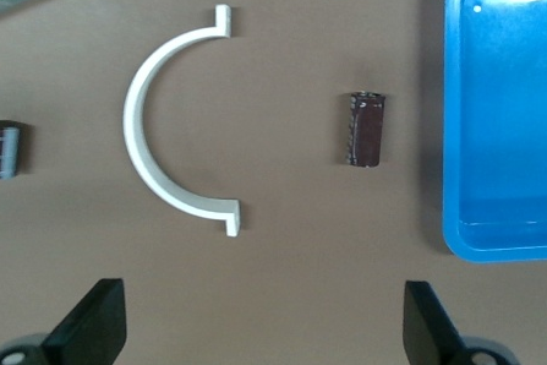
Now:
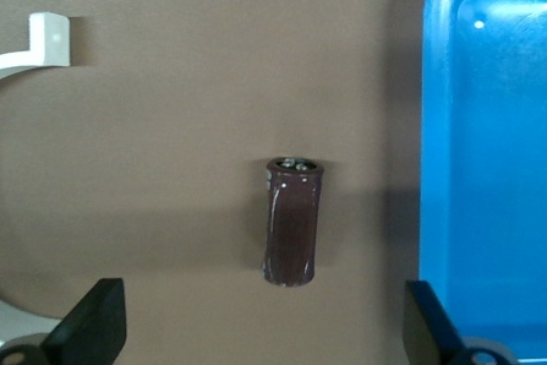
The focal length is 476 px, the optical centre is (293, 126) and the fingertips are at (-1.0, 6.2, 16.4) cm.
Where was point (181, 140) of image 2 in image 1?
[297, 82]
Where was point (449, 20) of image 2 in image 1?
[459, 6]
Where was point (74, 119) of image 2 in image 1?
[231, 70]
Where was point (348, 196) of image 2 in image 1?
[398, 116]
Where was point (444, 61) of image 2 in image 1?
[457, 32]
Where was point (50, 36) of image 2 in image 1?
[227, 18]
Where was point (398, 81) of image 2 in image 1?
[428, 44]
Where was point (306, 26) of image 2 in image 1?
[372, 11]
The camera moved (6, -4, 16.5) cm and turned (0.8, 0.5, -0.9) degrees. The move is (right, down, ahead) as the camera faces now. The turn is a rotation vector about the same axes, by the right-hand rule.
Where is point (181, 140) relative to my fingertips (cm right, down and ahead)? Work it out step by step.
In image 1: (297, 82)
Lens distortion: small
With the camera's turn undone = (297, 82) rotated by (-0.8, -0.5, 0.9) degrees = (293, 89)
Shift in x = 293 - 181 = 112 px
Pixels from centre = 293 - 293 = 0 px
Depth = (focal length × move right - pixels from centre × move ahead) / shift = (476 × 6 - 0 × 16.5) / 112 = (2856 - 0) / 112 = 2856 / 112 = 25.5 cm
Right of the camera = (x - centre x) × depth / focal length = (181 - 293) × 25.5 / 476 = -6.0 cm
Down from the camera = (y - centre y) × depth / focal length = (140 - 126) × 25.5 / 476 = 0.8 cm
Offset = (right, down, depth) - fingertips = (-6.0, 0.8, 25.5) - (-1.0, 6.2, 16.4) = (-5.0, -5.4, 9.1) cm
Is that point where the fingertips would close? no
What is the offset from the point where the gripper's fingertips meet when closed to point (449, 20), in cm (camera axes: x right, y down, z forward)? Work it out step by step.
In image 1: (459, 6)
Lens distortion: small
With the camera's turn undone = (459, 6) rotated by (-0.8, -0.5, 0.9) degrees = (456, 16)
Shift in x = 456 - 449 = 7 px, too small to triangulate
Estimated depth ≈ 21.7 cm
Right of the camera = (x - centre x) × depth / focal length = (449 - 293) × 21.7 / 476 = 7.1 cm
Down from the camera = (y - centre y) × depth / focal length = (20 - 126) × 21.7 / 476 = -4.8 cm
Offset = (right, down, depth) - fingertips = (7.1, -4.8, 21.7) - (-1.0, 6.2, 16.4) = (8.1, -11.0, 5.3) cm
Is that point where the fingertips would close? no
